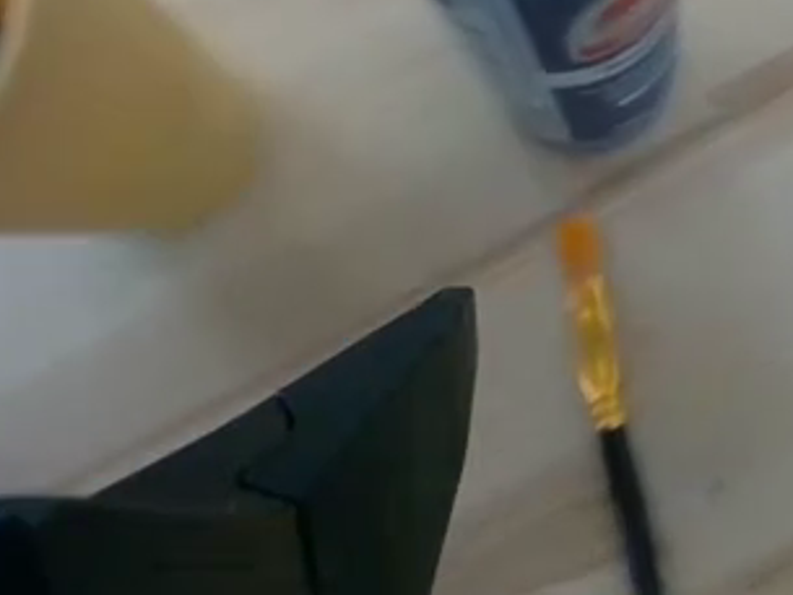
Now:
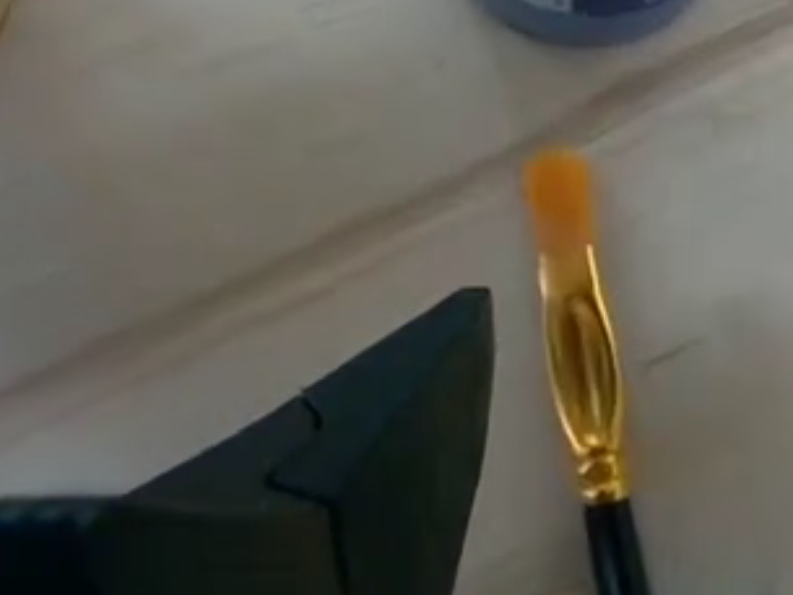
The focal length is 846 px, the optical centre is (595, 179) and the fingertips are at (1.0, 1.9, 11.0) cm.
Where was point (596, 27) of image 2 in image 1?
[592, 144]
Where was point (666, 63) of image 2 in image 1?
[642, 158]
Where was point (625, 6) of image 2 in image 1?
[603, 134]
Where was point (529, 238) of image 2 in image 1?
[558, 273]
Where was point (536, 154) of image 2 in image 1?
[563, 221]
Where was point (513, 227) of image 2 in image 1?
[550, 266]
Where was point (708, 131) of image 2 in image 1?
[674, 196]
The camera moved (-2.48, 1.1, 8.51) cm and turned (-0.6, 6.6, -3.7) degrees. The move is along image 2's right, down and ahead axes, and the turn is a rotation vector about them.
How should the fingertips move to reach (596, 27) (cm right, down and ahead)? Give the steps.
Match in image 1: (592, 144)
Lens distortion: small
Corrected for the turn = (592, 144) rotated by (0.6, -6.6, 3.7) degrees = (497, 132)
Shift in y = 132 − 27 = 105 px
Pixels from centre = 132 − 179 = -47 px
Depth = (focal length × move down − pixels from centre × move ahead) ÷ shift = (846 × 1.1 − (-47) × 8.51) ÷ 105 = (930.6 − (-399.97)) ÷ 105 = 1330.57 ÷ 105 = 12.7 cm
Right of the camera = (x − centre x) × depth ÷ focal length = (596 − 595) × 12.7 ÷ 846 = 0.0 cm
Down from the camera = (y − centre y) × depth ÷ focal length = (27 − 179) × 12.7 ÷ 846 = -2.3 cm
Offset = (right, down, depth) − fingertips = (0.0, -2.3, 12.7) − (1.0, 1.9, 11.0) = (-1.0, -4.2, 1.7) cm
Would the fingertips close on that exact spot? no
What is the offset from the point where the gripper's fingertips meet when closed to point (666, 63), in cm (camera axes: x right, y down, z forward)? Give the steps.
Match in image 1: (642, 158)
Lens distortion: small
Corrected for the turn = (642, 158) rotated by (0.6, -6.6, 3.7) degrees = (546, 149)
Shift in x = 546 − 666 = -120 px
Pixels from centre = 546 − 595 = -49 px
Depth = (focal length × move right − pixels from centre × move ahead) ÷ shift = (846 × (-2.48) − (-49) × 8.51) ÷ (-120) = (-2098.08 − (-416.99)) ÷ (-120) = -1681.09 ÷ (-120) = 14.0 cm
Right of the camera = (x − centre x) × depth ÷ focal length = (666 − 595) × 14.0 ÷ 846 = 1.2 cm
Down from the camera = (y − centre y) × depth ÷ focal length = (63 − 179) × 14.0 ÷ 846 = -1.9 cm
Offset = (right, down, depth) − fingertips = (1.2, -1.9, 14.0) − (1.0, 1.9, 11.0) = (0.2, -3.8, 3.0) cm
Would the fingertips close on that exact spot? no
